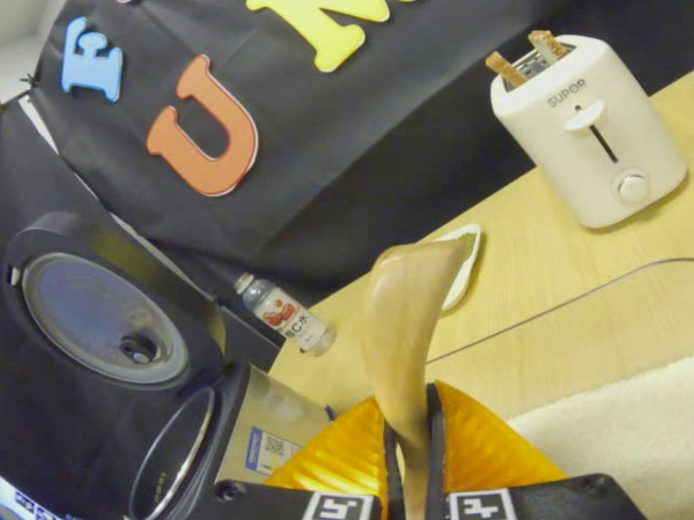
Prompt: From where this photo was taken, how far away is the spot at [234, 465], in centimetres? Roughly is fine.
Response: 21 centimetres

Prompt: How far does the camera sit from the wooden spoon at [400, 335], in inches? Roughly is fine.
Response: 4 inches

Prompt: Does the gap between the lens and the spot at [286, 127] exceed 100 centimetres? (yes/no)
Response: No

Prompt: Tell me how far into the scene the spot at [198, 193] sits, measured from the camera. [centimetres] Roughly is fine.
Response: 85 centimetres

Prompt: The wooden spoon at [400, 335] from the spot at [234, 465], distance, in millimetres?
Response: 193 millimetres

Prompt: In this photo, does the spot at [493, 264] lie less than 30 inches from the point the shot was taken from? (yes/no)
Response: Yes

